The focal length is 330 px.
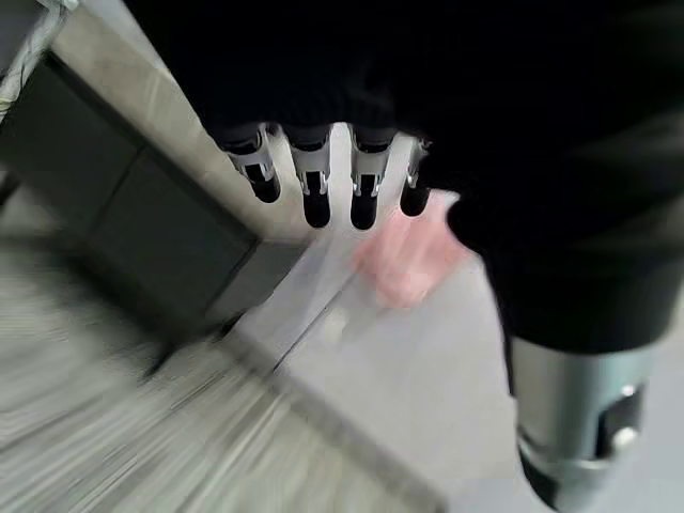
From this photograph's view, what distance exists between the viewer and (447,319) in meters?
1.157

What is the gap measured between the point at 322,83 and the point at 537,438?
107 millimetres

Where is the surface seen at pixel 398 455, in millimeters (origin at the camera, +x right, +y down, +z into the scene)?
(181, 671, 1250)

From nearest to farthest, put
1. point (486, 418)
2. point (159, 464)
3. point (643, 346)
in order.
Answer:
1. point (643, 346)
2. point (159, 464)
3. point (486, 418)

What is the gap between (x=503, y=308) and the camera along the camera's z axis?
3.20 inches

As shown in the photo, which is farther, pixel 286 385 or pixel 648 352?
pixel 286 385

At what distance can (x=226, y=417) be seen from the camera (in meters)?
1.021

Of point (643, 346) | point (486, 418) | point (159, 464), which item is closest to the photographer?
point (643, 346)

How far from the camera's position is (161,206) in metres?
0.818

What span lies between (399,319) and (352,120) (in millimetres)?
1145

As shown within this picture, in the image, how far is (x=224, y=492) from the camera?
0.844 m

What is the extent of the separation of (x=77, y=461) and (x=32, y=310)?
456 mm

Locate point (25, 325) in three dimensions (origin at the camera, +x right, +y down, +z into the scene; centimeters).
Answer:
(-81.7, 12.5, 84.0)

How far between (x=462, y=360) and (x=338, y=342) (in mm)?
442

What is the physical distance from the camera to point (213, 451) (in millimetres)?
909

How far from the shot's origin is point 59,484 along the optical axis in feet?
2.056

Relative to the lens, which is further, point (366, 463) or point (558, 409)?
point (366, 463)

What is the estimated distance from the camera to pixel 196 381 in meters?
1.054

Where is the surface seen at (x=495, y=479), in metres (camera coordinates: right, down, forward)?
(0.517, 0.723, 1.191)

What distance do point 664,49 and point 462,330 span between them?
1.185m

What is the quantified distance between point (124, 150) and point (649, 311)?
1003 millimetres

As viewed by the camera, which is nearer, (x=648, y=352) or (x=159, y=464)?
(x=648, y=352)

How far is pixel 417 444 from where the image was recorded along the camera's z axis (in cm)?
123.2
